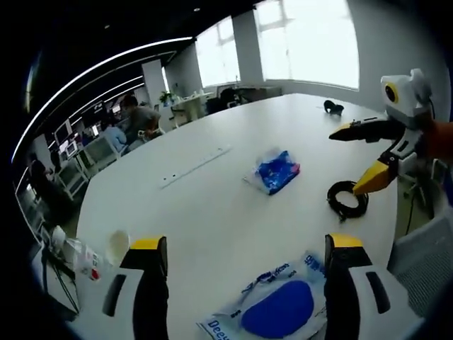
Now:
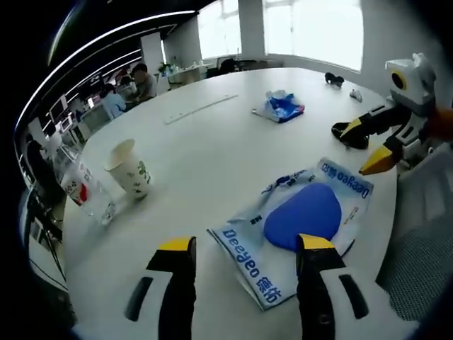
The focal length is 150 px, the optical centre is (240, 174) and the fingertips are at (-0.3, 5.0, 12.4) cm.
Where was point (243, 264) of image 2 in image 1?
out of view
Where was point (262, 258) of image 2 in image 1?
out of view
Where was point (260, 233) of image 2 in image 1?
[238, 323]
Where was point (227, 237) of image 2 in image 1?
[211, 327]
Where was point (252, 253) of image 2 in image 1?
[231, 337]
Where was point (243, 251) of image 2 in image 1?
[223, 336]
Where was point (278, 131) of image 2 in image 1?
[269, 206]
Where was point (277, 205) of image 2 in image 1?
[255, 301]
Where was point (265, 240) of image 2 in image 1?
[242, 328]
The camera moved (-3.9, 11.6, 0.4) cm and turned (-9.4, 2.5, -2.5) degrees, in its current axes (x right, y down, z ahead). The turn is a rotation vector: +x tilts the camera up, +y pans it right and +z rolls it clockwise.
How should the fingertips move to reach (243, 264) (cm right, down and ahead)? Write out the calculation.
Same point in image 1: out of view, so can't triangulate
Depth ≈ 12.3 cm
Right of the camera ≈ 0.3 cm
Down from the camera ≈ 8.4 cm
From the fingertips = (right, down, depth) - fingertips = (0.3, 8.4, 12.3) - (-0.3, 5.0, 12.4) = (0.6, 3.4, -0.1) cm
Between the fingers? no
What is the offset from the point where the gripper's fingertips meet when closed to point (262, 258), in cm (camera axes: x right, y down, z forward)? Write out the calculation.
Same point in image 1: out of view, so can't triangulate
Depth ≈ 13.4 cm
Right of the camera ≈ 2.2 cm
Down from the camera ≈ 8.5 cm
From the fingertips = (right, down, depth) - fingertips = (2.2, 8.5, 13.4) - (-0.3, 5.0, 12.4) = (2.5, 3.5, 1.0) cm
Between the fingers? no
